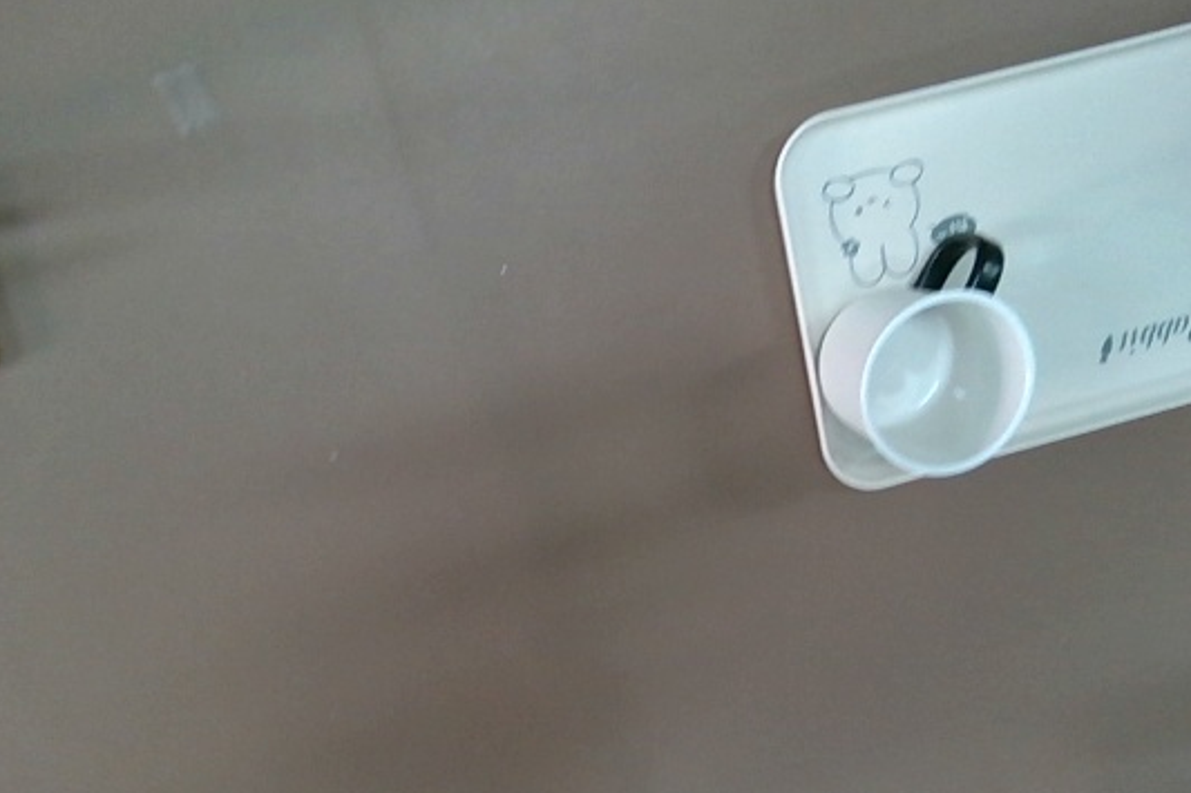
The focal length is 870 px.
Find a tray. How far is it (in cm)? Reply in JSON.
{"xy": [1131, 184], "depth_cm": 50.8}
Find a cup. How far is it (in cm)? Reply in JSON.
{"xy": [941, 387], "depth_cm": 53.1}
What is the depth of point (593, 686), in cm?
55.8
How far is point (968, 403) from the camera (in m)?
0.516
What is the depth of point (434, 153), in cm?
45.5
